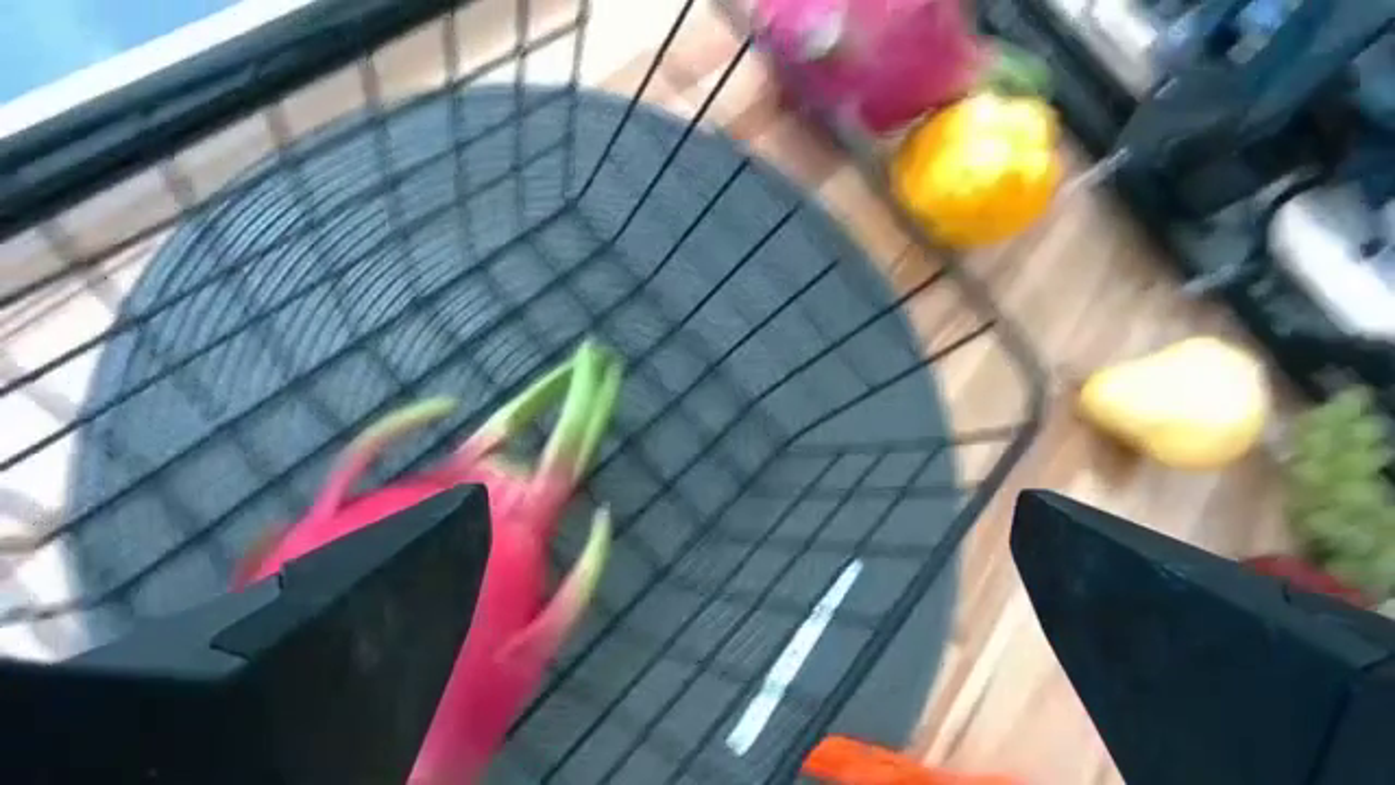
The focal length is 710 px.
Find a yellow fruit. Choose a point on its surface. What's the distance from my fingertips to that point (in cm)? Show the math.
Where the fingertips would meet: at (767, 522), depth ≈ 11.0 cm
Yellow fruit: at (1180, 402), depth ≈ 38.9 cm
Forward = object depth - fingertip depth = 38.9 - 11.0 = 27.9 cm
Right of the fingertips ≈ 25.6 cm
Down from the fingertips ≈ -1.7 cm
Total distance = sqrt(forward^2 + right^2 + down^2) = sqrt(27.9^2 + 25.6^2 + (-1.7)^2) = 37.9 cm
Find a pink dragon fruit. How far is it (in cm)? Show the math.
Location: (879, 57)
Edges: (781, 66), (979, 66)
Size in the image = 979 - 781 = 198 px
Physical size ≈ 10.5 cm
Depth = focal length * physical size / size in the image = 710 * 10.5 / 198 = 37.7 cm
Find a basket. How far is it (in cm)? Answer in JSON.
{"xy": [419, 188], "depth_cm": 31.0}
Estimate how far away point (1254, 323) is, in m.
0.50
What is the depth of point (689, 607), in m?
0.30
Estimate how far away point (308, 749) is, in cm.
6.4
